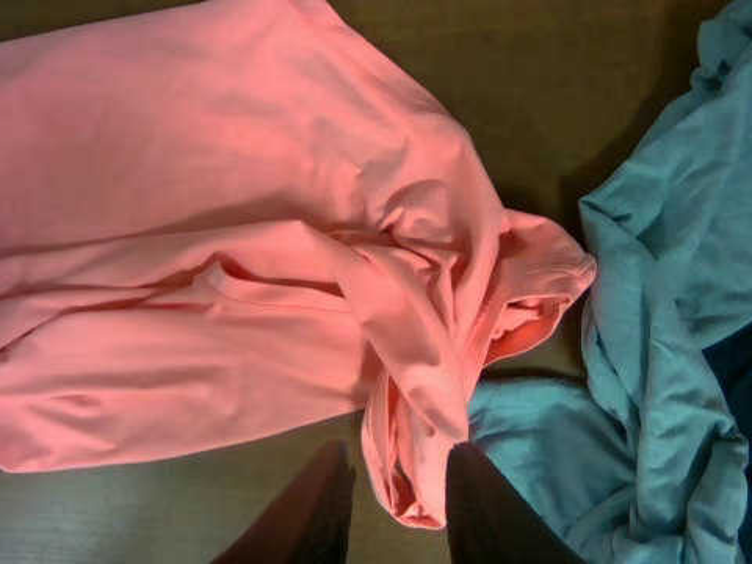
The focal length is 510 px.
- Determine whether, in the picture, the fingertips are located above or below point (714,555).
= above
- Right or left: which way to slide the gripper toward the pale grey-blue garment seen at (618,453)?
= right
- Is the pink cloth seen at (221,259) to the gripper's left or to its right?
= left
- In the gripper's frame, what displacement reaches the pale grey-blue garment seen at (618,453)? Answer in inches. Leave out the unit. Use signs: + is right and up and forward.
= 5.6, -6.5, 7.1
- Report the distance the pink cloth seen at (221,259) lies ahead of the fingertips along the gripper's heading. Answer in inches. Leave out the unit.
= 9.9
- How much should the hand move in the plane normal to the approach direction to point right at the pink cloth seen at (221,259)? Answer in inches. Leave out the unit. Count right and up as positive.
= -4.8, -2.4
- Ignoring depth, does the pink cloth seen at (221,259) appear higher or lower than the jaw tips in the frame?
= higher
